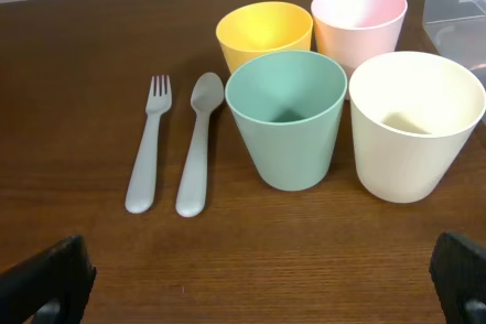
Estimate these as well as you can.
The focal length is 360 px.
I'm teleoperating. How do I nudge the gripper in its own frame to get to the pink cup near column 358, row 10 in mm?
=> Right: 83 millimeters, up: 25 millimeters, forward: 264 millimeters.
Please report the distance between the fingertips and the yellow cup near column 262, row 28. (in mm)
=> 255 millimeters.
do i go right to grab the white spoon near column 206, row 97? Reply YES or NO.
=> NO.
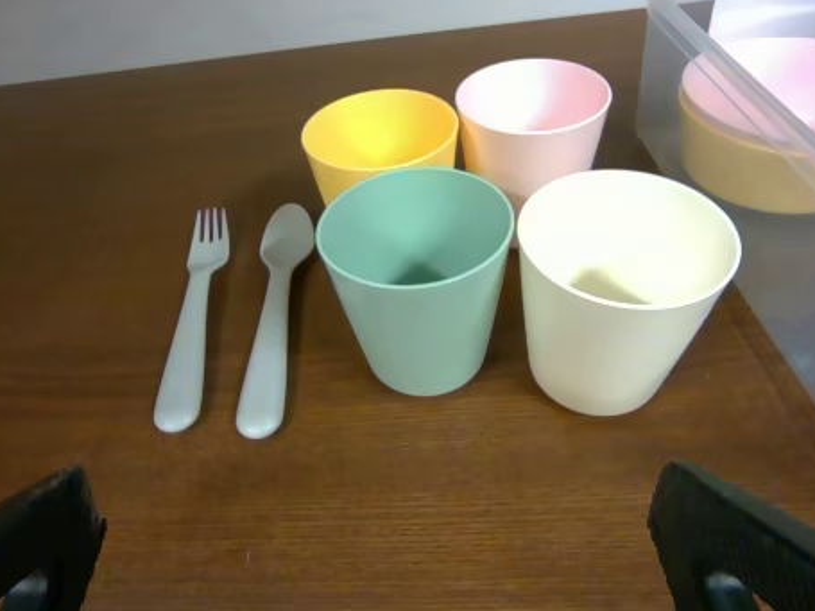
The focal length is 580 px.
I'm teleoperating. How do I nudge the gripper in its own frame to get to the yellow cup near column 386, row 129 in mm?
=> Right: 2 millimeters, up: 11 millimeters, forward: 255 millimeters.
Please report the distance between the fingertips and the white spoon near column 291, row 237. (in mm)
=> 276 millimeters.
do i go right to grab the white fork near column 178, row 395? Reply YES or NO.
=> NO.
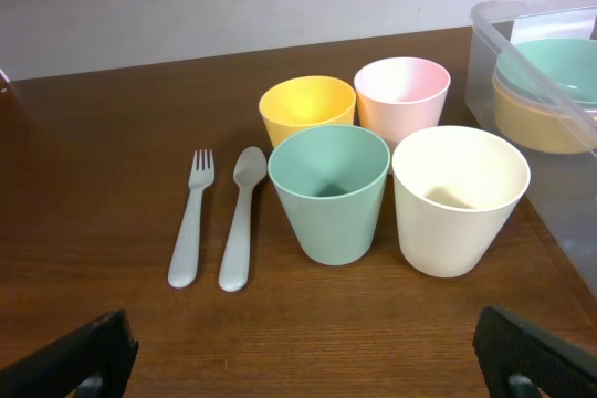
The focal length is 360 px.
I'm teleoperating. How do I nudge the gripper in its own frame to get to the pink cup near column 401, row 84 in mm?
=> Right: 84 millimeters, up: 24 millimeters, forward: 264 millimeters.
Please report the distance between the fingertips and the white fork near column 182, row 264. (in mm)
=> 214 millimeters.
do i go right to grab the white spoon near column 249, row 171? Reply YES or NO.
=> NO.
